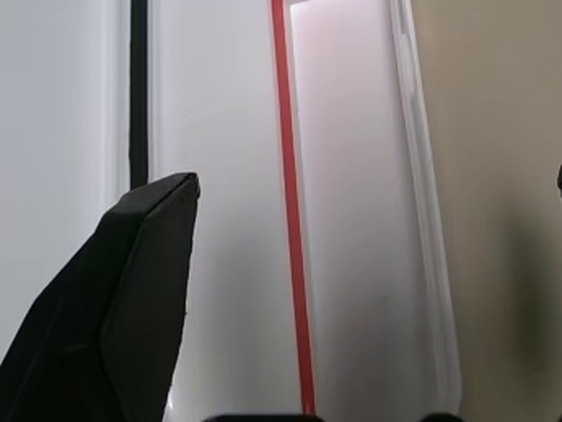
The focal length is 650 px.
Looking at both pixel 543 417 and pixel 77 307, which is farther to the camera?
pixel 543 417

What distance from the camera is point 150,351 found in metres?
0.10

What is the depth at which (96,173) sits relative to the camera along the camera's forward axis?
0.19 metres

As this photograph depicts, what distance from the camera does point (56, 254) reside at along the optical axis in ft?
0.60

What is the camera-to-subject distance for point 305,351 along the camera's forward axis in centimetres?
17.6

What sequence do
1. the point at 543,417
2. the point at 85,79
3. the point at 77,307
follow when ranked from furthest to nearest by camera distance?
the point at 85,79 > the point at 543,417 > the point at 77,307

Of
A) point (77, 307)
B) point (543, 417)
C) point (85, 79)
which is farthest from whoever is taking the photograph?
point (85, 79)

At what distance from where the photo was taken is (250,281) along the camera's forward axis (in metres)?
0.18

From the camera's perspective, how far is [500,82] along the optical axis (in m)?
0.18

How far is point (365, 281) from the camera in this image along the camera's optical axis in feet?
0.57

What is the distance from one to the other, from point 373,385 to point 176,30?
0.13 metres

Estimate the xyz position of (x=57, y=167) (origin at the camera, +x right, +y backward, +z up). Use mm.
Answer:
(-64, -188, 13)

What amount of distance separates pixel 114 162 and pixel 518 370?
0.419ft

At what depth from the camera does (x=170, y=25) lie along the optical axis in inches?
8.29

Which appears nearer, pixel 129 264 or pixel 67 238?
pixel 129 264

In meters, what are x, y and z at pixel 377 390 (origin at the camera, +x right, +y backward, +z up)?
(0.025, -0.168, -0.047)

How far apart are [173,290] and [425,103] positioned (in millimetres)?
106

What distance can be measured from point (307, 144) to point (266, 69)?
0.094ft

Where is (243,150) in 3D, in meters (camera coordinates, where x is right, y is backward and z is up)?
(-0.011, -0.194, 0.018)

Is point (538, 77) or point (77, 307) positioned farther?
point (538, 77)

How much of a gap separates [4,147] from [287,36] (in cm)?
8.8

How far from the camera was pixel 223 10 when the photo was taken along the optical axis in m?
0.21

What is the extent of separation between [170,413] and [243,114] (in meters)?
0.09
